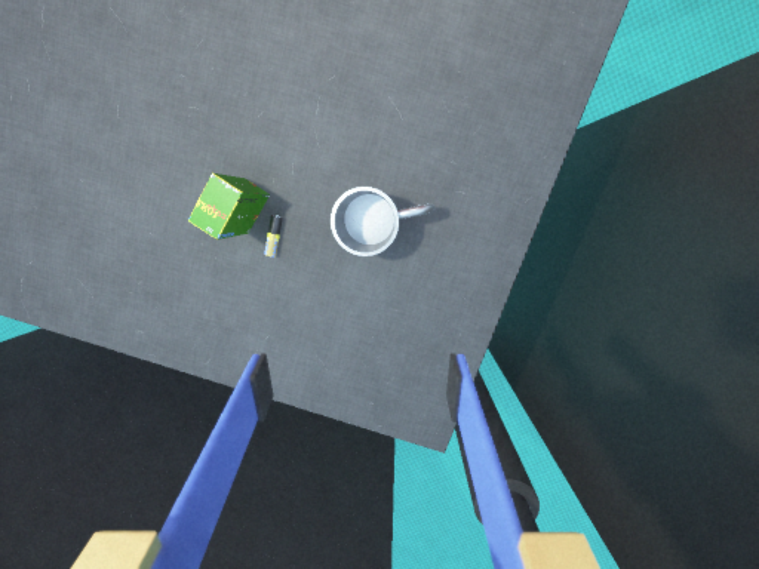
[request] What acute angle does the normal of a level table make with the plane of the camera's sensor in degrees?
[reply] 77 degrees
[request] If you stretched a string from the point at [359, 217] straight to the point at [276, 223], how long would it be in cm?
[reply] 10.1 centimeters
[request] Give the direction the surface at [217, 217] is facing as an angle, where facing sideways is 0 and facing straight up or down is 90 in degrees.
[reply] 89 degrees
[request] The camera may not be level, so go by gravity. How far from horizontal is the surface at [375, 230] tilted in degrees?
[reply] 0 degrees
